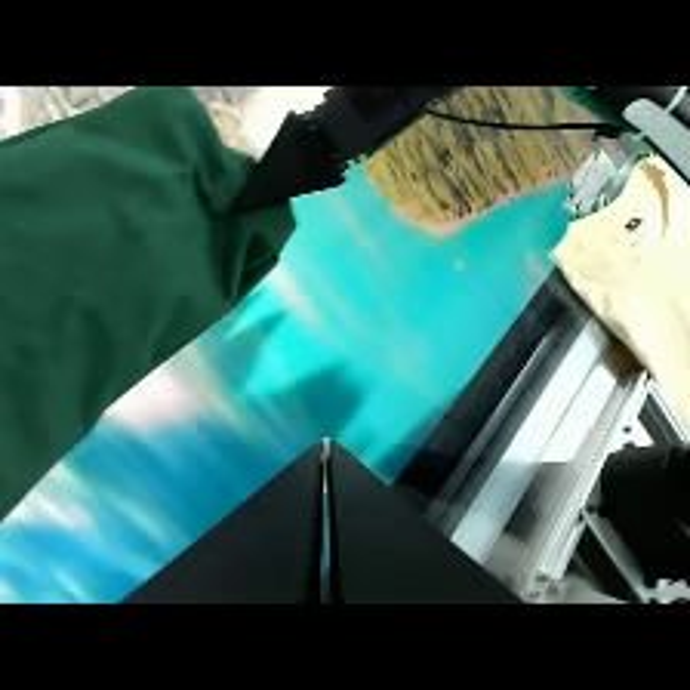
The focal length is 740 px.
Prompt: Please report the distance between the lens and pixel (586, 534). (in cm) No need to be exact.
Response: 76 centimetres

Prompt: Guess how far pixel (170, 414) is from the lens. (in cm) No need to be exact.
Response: 55 centimetres

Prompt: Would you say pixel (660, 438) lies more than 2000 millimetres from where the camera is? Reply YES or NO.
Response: NO

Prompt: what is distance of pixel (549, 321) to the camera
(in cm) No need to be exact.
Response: 85 centimetres

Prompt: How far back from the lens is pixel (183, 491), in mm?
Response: 538 millimetres

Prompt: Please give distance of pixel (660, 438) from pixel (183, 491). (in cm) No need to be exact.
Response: 65 centimetres

